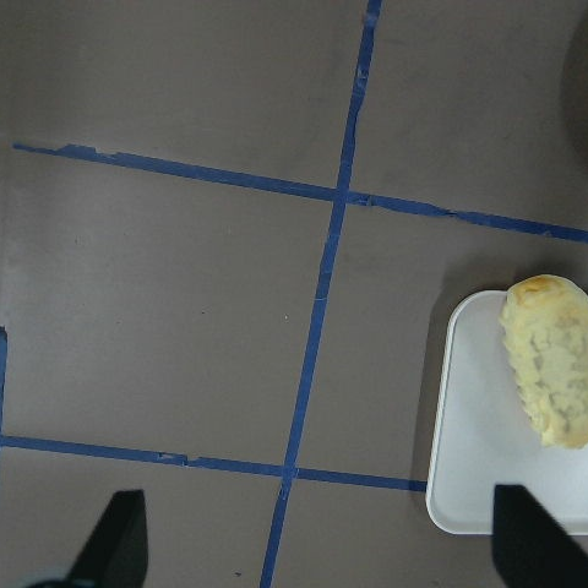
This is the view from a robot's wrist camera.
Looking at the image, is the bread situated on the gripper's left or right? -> right
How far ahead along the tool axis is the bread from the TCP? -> 10.9 inches
